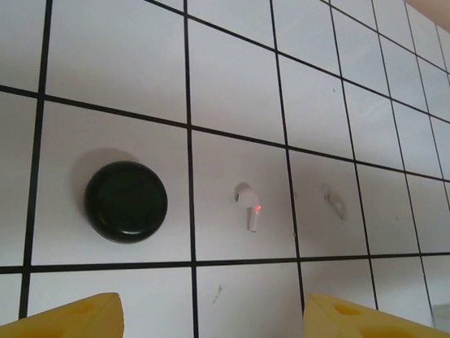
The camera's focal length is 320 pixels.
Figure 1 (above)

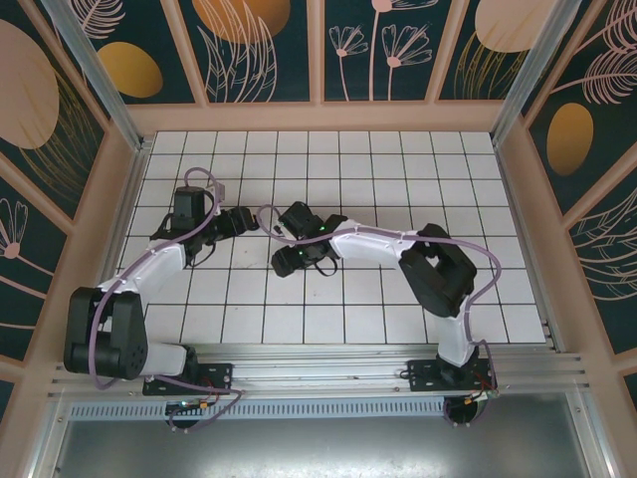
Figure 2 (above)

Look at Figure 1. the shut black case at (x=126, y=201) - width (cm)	4.8
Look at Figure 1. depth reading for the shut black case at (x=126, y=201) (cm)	18.3
